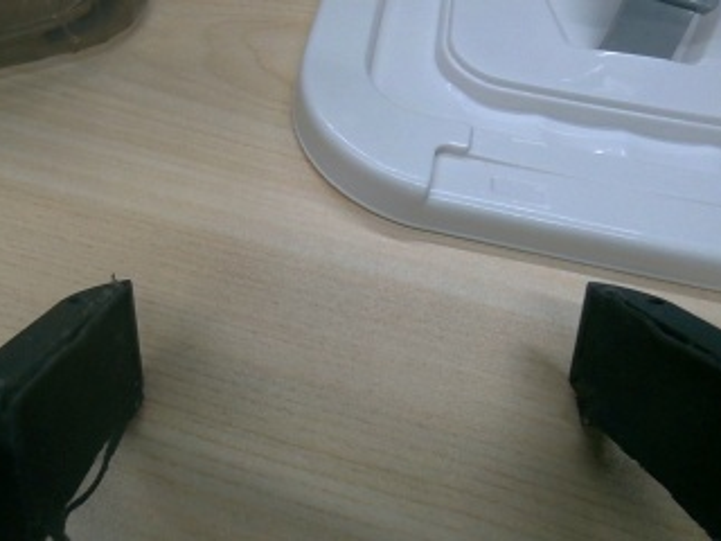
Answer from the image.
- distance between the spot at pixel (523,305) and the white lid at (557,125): 0.05 m.
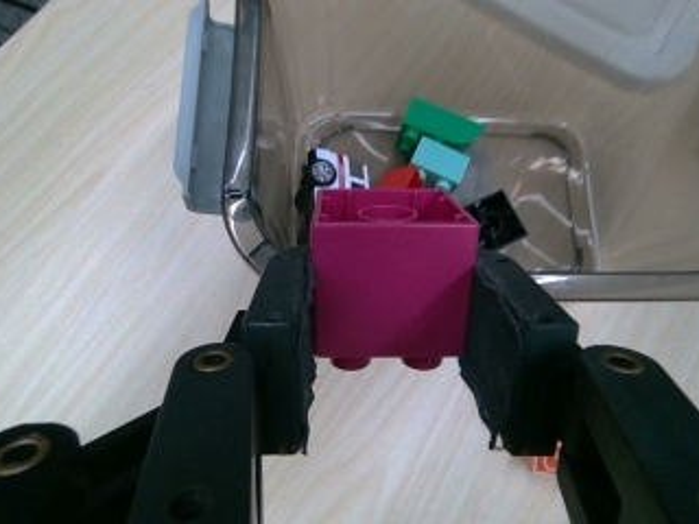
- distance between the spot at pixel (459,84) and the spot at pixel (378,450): 0.25 m.
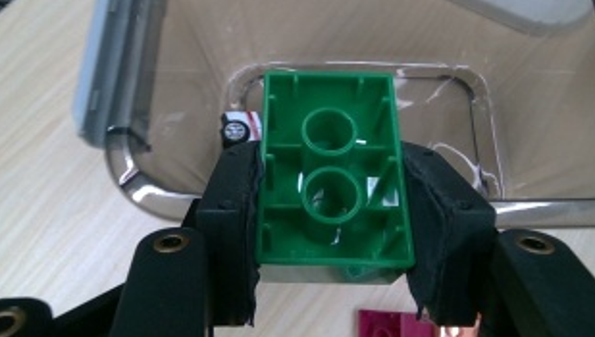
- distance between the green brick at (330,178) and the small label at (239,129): 0.16 m.
